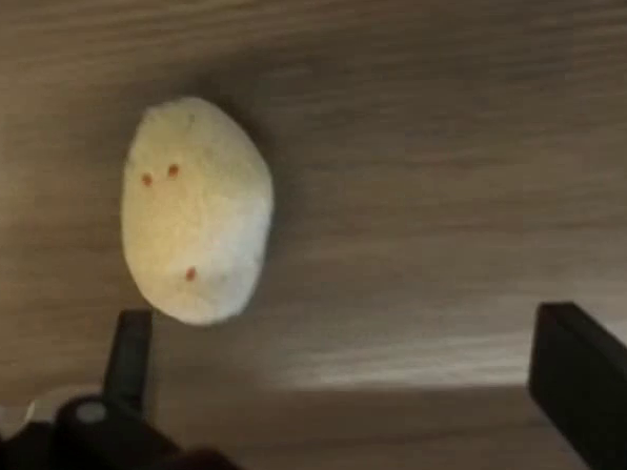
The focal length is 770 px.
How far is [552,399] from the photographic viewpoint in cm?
16.6

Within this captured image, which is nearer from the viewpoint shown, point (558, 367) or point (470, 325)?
point (558, 367)

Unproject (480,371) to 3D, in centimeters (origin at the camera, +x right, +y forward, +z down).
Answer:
(5.2, 24.9, 4.3)

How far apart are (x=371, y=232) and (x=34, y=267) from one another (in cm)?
10.7

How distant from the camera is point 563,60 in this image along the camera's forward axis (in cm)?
20.6

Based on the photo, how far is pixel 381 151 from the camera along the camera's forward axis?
0.22 m

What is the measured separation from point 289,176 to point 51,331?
0.10 metres

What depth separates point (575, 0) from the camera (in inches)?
7.89

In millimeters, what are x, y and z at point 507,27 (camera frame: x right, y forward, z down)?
(48, 203, -52)

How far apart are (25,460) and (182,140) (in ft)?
0.33

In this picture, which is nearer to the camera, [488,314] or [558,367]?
[558,367]

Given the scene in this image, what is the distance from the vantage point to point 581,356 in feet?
0.50

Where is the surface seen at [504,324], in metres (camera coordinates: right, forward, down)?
(0.057, 0.241, 0.027)

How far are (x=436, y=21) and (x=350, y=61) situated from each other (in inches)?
0.92

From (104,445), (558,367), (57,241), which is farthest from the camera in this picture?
(57,241)

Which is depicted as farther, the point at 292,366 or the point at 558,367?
the point at 292,366

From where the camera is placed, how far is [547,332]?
168 millimetres

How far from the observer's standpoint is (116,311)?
0.24 m

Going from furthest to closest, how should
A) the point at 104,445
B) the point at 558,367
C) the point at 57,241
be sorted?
the point at 57,241, the point at 558,367, the point at 104,445

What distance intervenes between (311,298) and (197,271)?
5.6cm

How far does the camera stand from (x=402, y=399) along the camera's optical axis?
257 mm

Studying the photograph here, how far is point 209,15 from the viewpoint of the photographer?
8.03 inches

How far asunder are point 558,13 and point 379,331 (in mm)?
103
